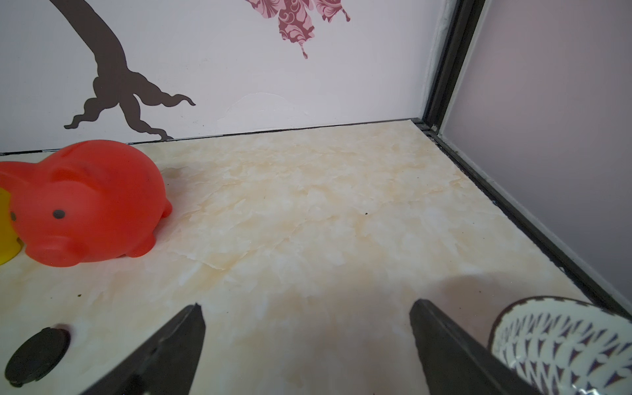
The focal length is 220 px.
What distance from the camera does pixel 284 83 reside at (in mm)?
442

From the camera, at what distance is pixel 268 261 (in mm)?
234

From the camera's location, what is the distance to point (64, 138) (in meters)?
0.45

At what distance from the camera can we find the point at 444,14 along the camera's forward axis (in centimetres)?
40.2

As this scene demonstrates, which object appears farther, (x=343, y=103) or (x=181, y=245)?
(x=343, y=103)

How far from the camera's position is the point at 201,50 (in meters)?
0.40

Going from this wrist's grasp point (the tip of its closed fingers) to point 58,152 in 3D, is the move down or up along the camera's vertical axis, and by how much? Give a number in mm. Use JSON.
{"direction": "up", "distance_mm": 83}

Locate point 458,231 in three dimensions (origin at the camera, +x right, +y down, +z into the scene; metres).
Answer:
(0.173, 0.044, 0.254)

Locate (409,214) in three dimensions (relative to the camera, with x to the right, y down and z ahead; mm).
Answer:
(127, 28, 276)

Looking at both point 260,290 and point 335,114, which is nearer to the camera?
point 260,290

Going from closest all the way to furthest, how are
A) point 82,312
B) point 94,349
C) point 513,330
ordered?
1. point 513,330
2. point 94,349
3. point 82,312

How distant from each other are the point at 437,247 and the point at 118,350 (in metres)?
0.31

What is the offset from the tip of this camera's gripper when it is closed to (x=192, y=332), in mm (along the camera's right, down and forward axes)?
(-46, 2, -7)

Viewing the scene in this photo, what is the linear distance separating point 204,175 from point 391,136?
339mm

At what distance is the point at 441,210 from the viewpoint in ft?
0.91

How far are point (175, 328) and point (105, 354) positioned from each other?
16.9cm

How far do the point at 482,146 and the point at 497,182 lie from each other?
0.06 meters

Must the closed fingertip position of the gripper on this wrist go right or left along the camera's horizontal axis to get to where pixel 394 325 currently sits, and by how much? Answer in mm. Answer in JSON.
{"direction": "right", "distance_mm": 72}

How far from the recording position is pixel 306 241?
25.2 centimetres

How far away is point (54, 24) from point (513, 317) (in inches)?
25.93

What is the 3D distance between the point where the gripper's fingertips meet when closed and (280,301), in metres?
0.12

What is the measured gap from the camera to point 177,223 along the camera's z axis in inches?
10.92

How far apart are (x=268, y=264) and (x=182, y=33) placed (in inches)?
15.67

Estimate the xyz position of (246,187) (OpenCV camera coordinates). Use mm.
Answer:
(-91, -3, 326)

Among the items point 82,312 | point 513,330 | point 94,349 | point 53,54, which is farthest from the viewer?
point 53,54

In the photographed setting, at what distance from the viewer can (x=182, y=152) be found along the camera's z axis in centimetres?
40.6

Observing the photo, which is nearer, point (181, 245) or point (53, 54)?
point (181, 245)
